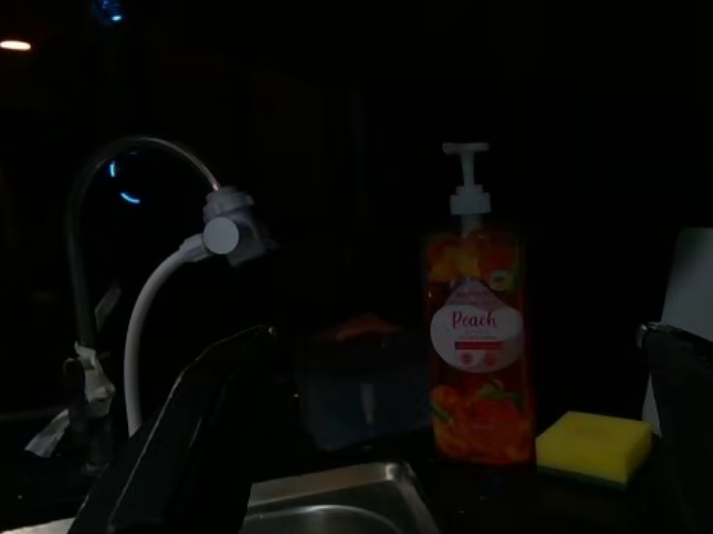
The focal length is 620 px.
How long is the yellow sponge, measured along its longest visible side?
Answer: 0.085 m
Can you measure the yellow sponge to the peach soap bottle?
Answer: 0.123 m
